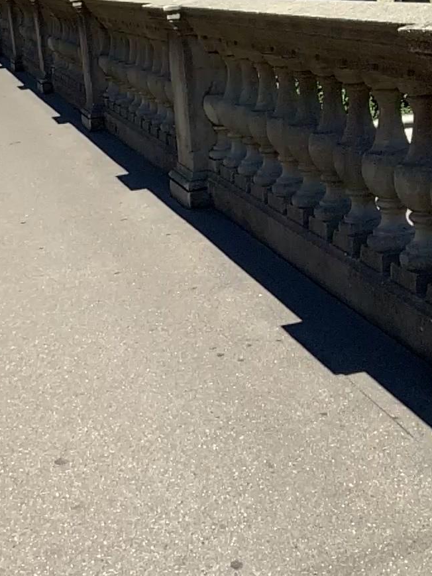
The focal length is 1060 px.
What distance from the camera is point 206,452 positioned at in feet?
9.59

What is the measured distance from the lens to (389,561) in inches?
91.6

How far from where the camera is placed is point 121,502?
269 cm

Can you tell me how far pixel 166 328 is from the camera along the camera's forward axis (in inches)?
154

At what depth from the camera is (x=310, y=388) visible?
3.29m

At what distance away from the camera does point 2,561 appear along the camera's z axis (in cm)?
248

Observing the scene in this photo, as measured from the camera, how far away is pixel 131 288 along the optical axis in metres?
4.40

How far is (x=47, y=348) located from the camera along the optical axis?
150 inches
